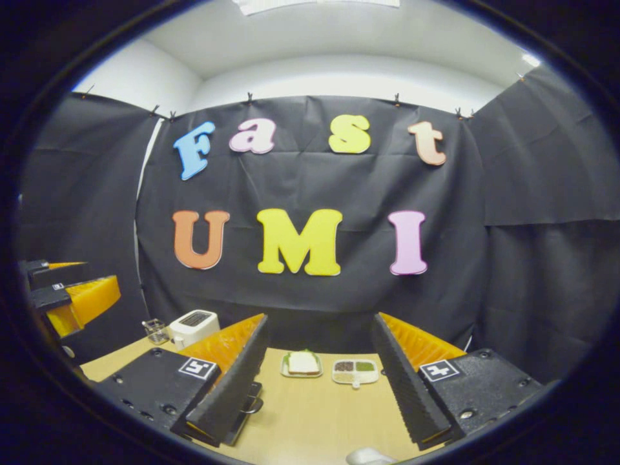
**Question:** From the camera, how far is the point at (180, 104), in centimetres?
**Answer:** Roughly 97.0cm from the viewpoint.

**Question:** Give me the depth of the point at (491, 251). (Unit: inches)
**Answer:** It's roughly 27.0in from the lens.

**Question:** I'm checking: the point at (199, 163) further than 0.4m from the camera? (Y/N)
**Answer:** Y

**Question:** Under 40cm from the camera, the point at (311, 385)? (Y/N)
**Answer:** N

